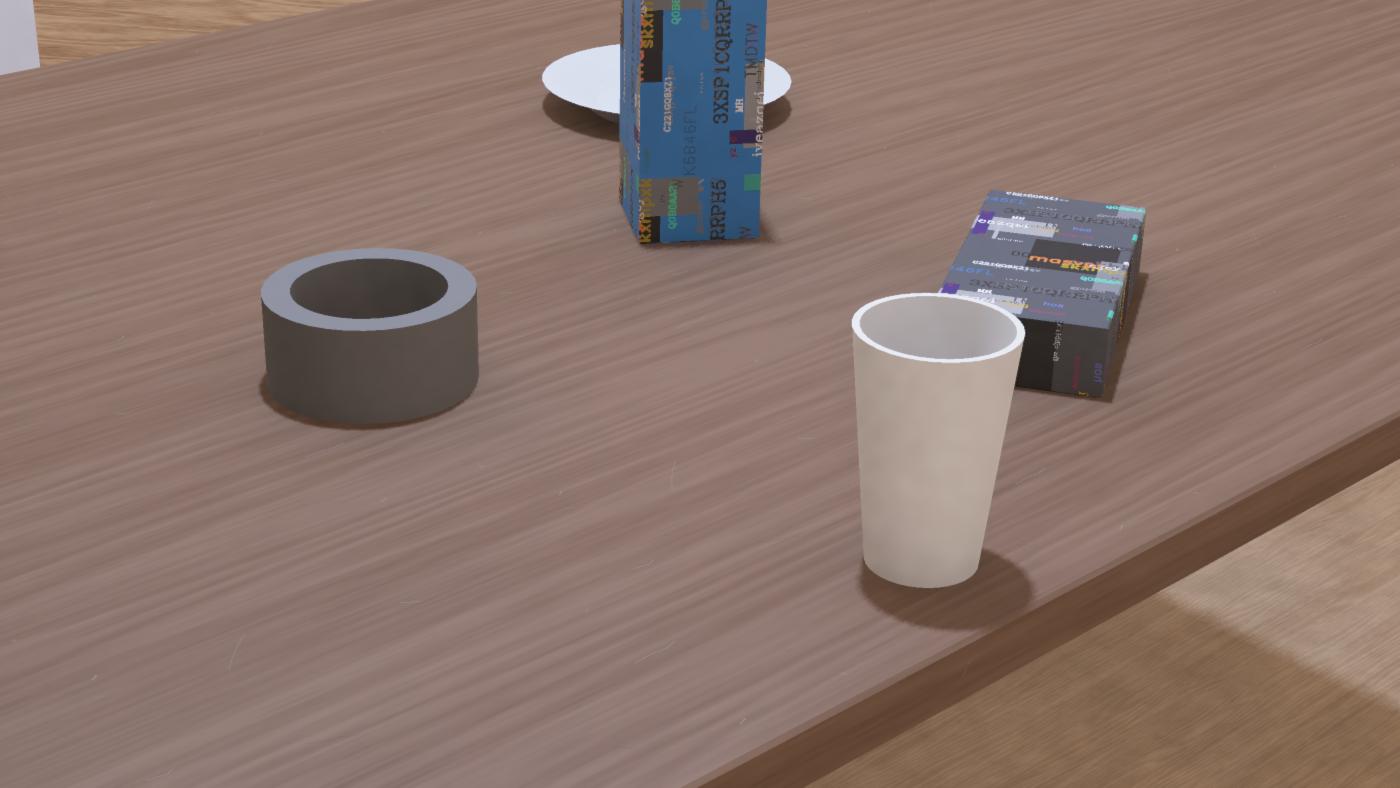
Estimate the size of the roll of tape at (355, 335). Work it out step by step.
Physical size ~ 10.1 cm
Opposite edges: (264, 339), (477, 332)
Size in the image = sqrt((477 - 264)**2 + (339 - 332)**2) = 213 px
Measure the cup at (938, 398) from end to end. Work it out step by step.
Physical size ~ 12.2 cm
Opposite edges: (938, 294), (938, 587)
Size in the image = 587 - 294 = 293 px
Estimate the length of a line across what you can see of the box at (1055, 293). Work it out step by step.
Physical size ~ 9.4 cm
Opposite edges: (945, 278), (1128, 303)
Size in the image = sqrt((1128 - 945)**2 + (303 - 278)**2) = 185 px
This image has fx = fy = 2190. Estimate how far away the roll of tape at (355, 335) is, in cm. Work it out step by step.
Distance = focal length * physical size / size in the image = 2190 * 10.1 / 213 = 103.8 cm
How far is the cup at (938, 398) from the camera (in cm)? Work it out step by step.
Distance = focal length * physical size / size in the image = 2190 * 12.2 / 293 = 91.2 cm
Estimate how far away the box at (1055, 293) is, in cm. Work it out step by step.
Distance = focal length * physical size / size in the image = 2190 * 9.4 / 185 = 111.3 cm
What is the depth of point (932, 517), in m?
0.891
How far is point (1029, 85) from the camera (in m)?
1.539
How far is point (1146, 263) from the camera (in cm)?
124.1
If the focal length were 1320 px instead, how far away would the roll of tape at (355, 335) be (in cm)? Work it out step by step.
Distance = focal length * physical size / size in the image = 1320 * 10.1 / 213 = 62.6 cm
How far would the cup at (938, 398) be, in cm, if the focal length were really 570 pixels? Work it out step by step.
Distance = focal length * physical size / size in the image = 570 * 12.2 / 293 = 23.7 cm
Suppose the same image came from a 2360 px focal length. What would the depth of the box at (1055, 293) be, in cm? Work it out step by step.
Distance = focal length * physical size / size in the image = 2360 * 9.4 / 185 = 119.9 cm
